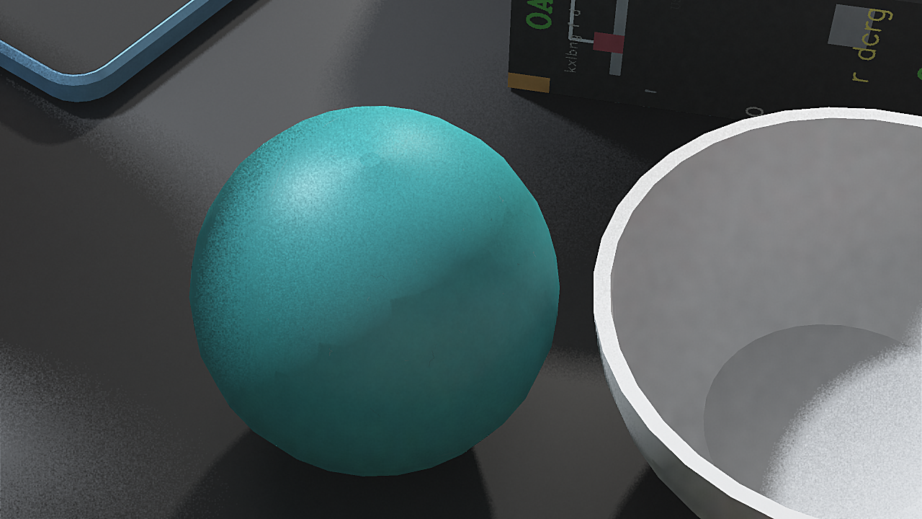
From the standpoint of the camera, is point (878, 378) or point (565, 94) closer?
point (878, 378)

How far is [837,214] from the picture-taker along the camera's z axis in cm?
33.7

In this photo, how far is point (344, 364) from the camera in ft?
0.904

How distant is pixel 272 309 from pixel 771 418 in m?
0.105

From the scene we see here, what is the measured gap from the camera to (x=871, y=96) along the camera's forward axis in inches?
14.68

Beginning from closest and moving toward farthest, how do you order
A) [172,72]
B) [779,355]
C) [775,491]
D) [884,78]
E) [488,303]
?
[488,303] < [775,491] < [779,355] < [884,78] < [172,72]

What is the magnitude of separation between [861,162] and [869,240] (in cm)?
1.7

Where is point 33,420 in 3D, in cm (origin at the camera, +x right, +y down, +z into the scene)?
(-8.3, 3.1, 32.8)

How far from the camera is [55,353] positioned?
1.111 ft

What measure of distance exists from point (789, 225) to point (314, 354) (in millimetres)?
111

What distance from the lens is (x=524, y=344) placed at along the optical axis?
288 millimetres

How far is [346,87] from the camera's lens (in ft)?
1.288

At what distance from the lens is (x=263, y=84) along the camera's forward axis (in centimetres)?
39.3

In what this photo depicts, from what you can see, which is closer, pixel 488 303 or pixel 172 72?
pixel 488 303

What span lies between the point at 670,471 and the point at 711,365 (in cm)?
5.6

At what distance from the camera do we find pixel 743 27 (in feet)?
1.200

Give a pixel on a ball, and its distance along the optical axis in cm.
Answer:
(374, 290), 27.3 cm

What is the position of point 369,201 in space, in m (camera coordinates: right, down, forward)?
(-0.015, -0.010, 0.277)
